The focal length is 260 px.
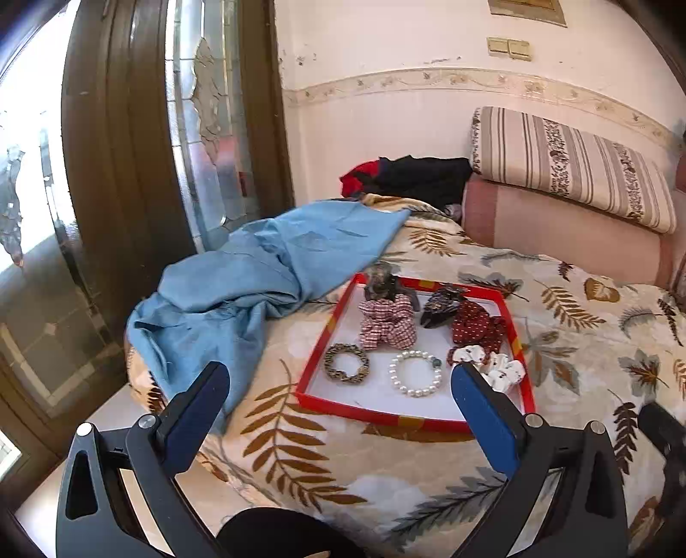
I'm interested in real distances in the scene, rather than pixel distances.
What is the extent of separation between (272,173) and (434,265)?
3.128 ft

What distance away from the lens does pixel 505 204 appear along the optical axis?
2.038 feet

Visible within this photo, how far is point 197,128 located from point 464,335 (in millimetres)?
1083

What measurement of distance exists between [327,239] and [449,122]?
70.1 cm

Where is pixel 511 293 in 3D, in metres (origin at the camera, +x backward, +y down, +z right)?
(-0.439, 0.012, 0.333)

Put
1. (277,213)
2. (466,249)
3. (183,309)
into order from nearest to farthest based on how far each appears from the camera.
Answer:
(183,309), (466,249), (277,213)

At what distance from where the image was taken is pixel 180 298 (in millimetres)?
418

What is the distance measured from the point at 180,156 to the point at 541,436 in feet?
3.590

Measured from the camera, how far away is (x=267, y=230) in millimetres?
761

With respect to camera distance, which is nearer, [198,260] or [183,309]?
[183,309]

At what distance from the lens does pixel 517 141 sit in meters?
0.536

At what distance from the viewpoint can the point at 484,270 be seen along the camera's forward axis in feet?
1.722

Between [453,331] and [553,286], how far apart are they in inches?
13.35

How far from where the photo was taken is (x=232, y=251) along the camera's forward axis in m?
0.577

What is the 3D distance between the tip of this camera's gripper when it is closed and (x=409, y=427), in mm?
167

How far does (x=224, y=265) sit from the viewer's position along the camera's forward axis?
503mm

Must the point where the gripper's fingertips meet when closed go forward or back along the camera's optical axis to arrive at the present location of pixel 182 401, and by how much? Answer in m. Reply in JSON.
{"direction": "back", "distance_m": 0.059}

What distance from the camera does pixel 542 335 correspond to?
334mm

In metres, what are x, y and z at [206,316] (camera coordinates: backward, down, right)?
(-0.372, 0.045, -0.211)

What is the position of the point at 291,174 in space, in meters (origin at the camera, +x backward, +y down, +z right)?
(-1.236, -0.575, -0.255)

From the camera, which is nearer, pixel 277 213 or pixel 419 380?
pixel 419 380

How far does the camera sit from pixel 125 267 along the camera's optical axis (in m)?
0.674

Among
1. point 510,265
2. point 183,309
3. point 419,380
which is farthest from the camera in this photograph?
point 510,265

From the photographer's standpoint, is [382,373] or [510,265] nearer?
[382,373]

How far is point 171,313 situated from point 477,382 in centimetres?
49.6

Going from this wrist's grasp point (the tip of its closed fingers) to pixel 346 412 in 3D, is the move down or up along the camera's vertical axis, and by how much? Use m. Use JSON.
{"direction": "down", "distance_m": 0.094}

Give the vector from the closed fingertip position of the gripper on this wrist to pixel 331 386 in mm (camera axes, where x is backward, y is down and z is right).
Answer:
(-165, 82, -11)
